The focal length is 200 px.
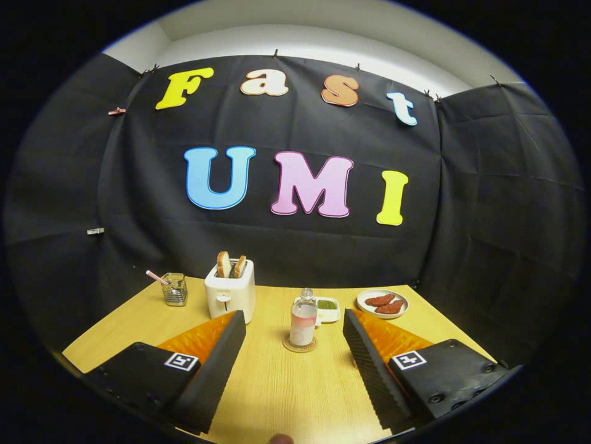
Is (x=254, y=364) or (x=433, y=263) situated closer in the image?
(x=254, y=364)

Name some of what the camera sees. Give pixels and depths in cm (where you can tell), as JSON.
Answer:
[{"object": "small clear glass cup", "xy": [175, 289]}, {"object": "round white plate", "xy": [382, 303], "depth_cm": 62.5}, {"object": "white toaster", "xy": [231, 295], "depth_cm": 46.6}, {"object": "round brown cork coaster", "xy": [299, 345], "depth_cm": 40.8}, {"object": "little white square dish", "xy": [327, 314], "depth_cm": 57.8}, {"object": "light wooden bench", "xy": [281, 389]}]

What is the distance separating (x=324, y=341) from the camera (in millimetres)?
445

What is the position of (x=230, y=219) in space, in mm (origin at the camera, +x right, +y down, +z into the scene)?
(-274, -15, 821)

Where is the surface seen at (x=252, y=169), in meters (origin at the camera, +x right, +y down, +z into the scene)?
(-0.181, -0.254, 0.818)

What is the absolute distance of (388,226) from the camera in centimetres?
93.4

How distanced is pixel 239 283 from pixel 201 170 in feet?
1.937

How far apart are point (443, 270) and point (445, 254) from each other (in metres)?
0.104

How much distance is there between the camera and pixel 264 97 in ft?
2.607

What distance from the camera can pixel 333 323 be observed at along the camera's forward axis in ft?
1.757

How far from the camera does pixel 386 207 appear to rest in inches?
36.29

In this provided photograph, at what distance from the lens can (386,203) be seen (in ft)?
3.018

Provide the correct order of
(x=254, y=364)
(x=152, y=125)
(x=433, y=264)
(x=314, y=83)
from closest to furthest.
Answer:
(x=254, y=364) < (x=152, y=125) < (x=314, y=83) < (x=433, y=264)

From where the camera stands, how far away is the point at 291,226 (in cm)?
86.0

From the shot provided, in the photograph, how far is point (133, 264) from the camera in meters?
0.727

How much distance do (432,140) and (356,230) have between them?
2.761 ft

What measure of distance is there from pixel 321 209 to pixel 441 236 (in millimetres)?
755

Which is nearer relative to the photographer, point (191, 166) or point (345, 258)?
point (191, 166)
